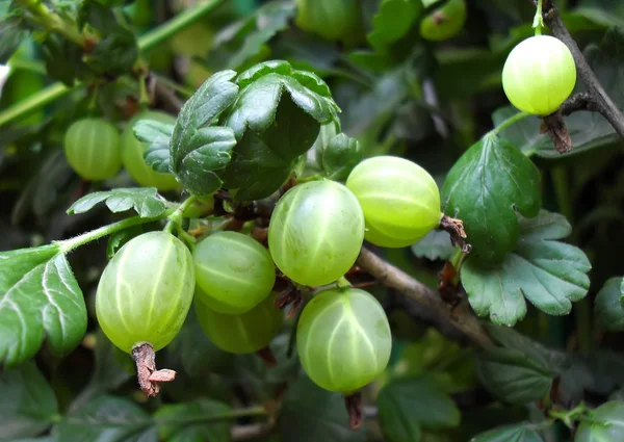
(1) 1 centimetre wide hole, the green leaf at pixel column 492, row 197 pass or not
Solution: No.
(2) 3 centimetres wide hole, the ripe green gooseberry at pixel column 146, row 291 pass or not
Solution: Yes.
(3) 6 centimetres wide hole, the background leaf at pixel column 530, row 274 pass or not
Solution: Yes.
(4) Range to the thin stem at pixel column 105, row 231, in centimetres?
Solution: Close to 16.0 centimetres.
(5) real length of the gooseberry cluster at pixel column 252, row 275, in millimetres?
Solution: About 64 millimetres, I think.
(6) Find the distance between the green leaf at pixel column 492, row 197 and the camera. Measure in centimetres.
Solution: Maybe 17.4 centimetres.
